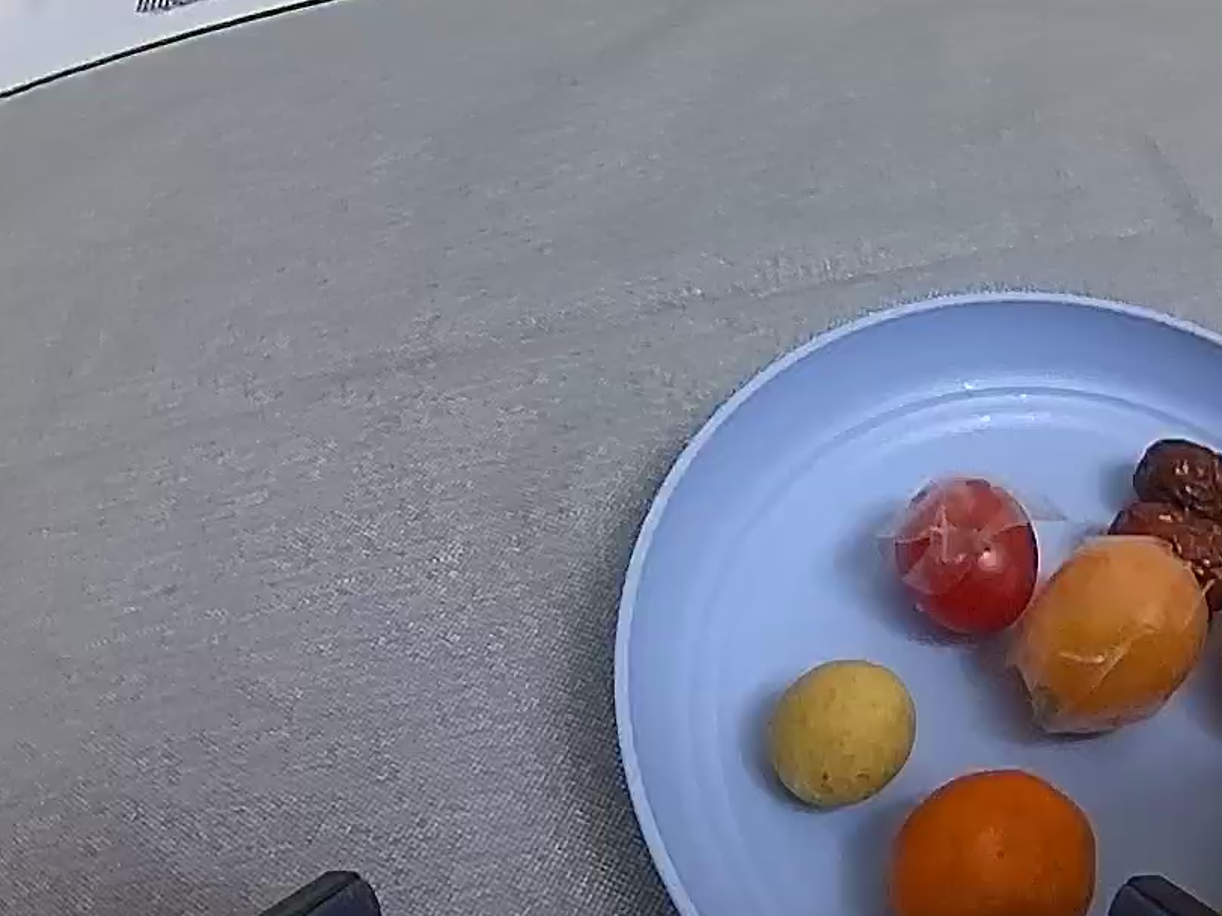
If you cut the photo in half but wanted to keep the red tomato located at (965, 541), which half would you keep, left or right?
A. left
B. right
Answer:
B.
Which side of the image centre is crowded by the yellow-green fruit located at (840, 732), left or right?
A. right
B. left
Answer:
A.
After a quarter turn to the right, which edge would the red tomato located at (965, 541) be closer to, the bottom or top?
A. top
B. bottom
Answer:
B.
